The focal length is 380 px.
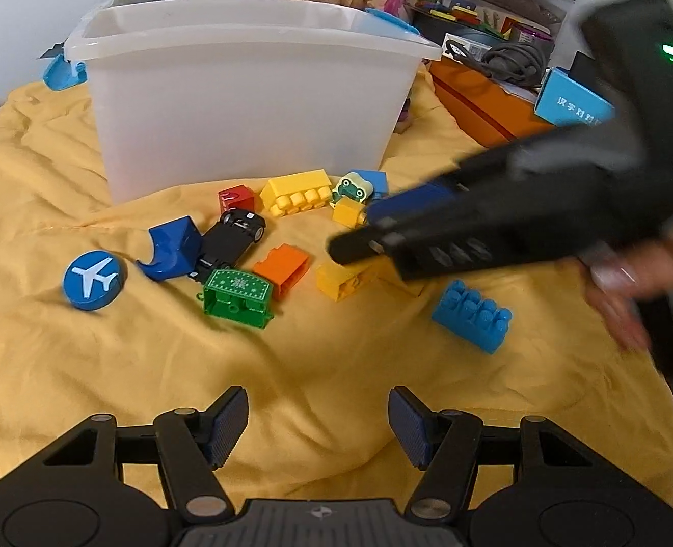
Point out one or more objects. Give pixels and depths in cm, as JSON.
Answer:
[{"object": "long yellow brick", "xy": [300, 191], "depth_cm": 25.6}, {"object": "yellow cloth", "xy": [38, 380], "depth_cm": 13.9}, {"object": "blue brick", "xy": [471, 316], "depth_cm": 21.6}, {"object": "black toy car", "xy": [232, 240], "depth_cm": 22.2}, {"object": "orange brick", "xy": [283, 268], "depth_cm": 21.5}, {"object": "white plastic bin", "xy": [242, 100], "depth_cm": 22.2}]

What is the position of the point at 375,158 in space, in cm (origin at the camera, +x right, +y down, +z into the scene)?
(3.4, -9.9, 31.7)

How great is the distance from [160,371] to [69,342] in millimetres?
55

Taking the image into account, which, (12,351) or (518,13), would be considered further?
(518,13)

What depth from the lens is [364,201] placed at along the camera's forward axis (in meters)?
0.277

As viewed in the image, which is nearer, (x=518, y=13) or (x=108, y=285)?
(x=108, y=285)

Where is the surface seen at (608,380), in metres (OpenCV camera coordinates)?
(0.203, 0.073, 0.220)

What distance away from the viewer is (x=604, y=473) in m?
0.056

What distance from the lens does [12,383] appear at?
0.435 feet

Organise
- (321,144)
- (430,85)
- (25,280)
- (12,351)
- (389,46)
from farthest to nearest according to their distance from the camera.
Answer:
1. (430,85)
2. (321,144)
3. (389,46)
4. (25,280)
5. (12,351)

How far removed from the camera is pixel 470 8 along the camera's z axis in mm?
517

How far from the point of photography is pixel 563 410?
19.5 cm

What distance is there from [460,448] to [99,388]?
0.525ft

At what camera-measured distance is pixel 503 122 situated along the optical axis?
16.24 inches

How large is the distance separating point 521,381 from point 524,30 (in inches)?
21.47

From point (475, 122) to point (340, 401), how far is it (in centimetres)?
42.8

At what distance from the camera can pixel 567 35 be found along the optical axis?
1.698 feet

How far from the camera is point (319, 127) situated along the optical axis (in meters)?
0.267
